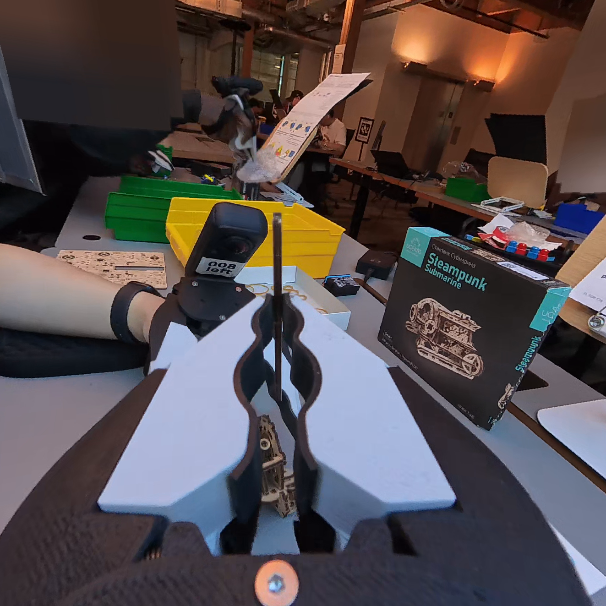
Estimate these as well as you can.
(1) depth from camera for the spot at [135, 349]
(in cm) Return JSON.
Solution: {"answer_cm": 41.2}
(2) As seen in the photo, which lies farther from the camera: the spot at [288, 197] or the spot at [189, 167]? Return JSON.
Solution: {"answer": "spot at [189, 167]"}
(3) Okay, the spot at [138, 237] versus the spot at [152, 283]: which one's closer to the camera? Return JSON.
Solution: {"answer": "spot at [152, 283]"}
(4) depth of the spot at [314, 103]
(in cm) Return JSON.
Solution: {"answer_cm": 138.2}
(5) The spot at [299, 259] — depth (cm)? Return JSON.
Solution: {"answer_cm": 69.9}
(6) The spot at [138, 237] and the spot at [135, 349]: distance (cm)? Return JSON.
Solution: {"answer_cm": 45.9}
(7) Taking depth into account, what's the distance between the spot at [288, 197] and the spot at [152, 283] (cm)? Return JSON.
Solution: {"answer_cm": 97.8}
